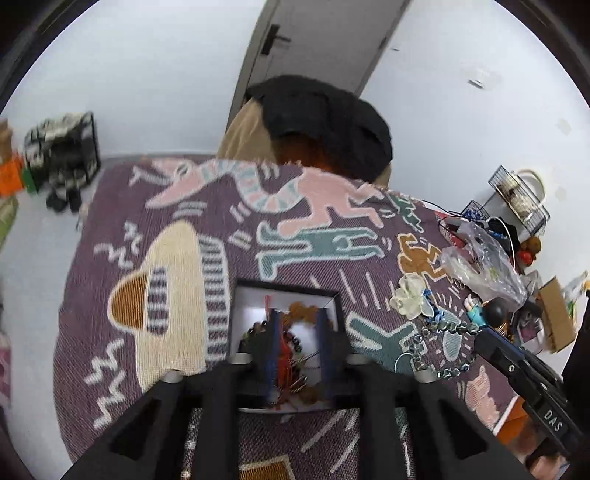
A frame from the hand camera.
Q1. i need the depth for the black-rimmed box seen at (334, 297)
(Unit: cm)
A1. Roughly 22.1 centimeters.

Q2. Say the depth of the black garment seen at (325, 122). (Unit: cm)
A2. The depth is 54.5 centimeters.

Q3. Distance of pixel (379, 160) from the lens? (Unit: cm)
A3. Somewhere near 62.7 centimeters.

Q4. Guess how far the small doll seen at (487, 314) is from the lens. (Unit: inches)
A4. That's 12.7 inches.

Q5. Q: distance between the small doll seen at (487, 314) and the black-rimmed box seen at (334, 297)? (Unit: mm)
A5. Approximately 366 millimeters.

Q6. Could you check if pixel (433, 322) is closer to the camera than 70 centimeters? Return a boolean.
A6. True

